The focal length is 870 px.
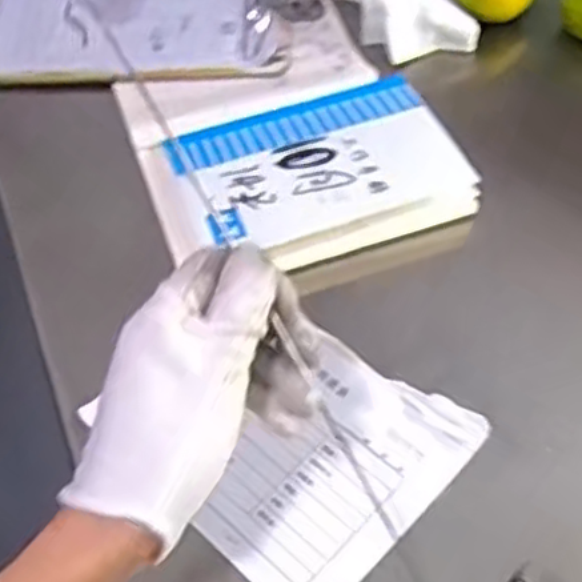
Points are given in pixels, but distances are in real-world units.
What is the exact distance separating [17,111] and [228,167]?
0.534 feet

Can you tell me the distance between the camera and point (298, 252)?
1.721 ft

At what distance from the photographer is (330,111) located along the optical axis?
0.60 m

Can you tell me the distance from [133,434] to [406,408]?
0.646ft

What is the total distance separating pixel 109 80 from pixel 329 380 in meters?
0.29

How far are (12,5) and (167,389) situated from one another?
18.09 inches

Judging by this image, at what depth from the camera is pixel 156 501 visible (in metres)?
0.32

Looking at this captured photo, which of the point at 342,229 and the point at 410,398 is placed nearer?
the point at 410,398

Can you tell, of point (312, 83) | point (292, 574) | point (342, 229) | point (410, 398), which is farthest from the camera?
point (312, 83)

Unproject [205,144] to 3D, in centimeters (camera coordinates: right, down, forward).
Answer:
(-5.5, -9.5, 58.1)

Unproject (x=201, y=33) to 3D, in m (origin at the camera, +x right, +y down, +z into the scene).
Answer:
(-0.064, -0.186, 0.656)

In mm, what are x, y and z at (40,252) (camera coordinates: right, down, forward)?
(-146, -22, 523)

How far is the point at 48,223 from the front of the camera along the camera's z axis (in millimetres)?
522

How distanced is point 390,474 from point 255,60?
0.33m

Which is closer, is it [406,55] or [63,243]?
[63,243]

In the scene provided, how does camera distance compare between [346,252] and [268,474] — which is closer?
[268,474]

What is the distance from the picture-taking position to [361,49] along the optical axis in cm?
64.1

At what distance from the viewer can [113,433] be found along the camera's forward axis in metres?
0.33

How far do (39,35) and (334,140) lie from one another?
241 millimetres

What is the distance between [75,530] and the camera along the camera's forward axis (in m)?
0.32

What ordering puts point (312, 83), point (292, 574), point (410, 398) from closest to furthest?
point (292, 574) → point (410, 398) → point (312, 83)

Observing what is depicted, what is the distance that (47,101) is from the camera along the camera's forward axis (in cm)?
62.7

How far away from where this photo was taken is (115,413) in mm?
332
